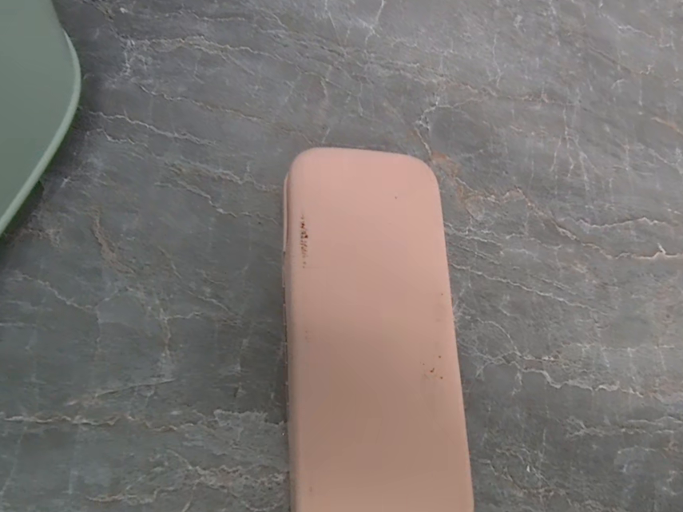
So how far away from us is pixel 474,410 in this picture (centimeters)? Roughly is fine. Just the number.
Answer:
25
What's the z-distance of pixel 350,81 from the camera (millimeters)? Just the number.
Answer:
299
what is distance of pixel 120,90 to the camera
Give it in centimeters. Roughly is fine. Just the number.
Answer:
27
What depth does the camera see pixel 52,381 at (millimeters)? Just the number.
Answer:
227
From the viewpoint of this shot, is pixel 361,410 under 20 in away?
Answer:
yep
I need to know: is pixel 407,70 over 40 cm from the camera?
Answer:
nope
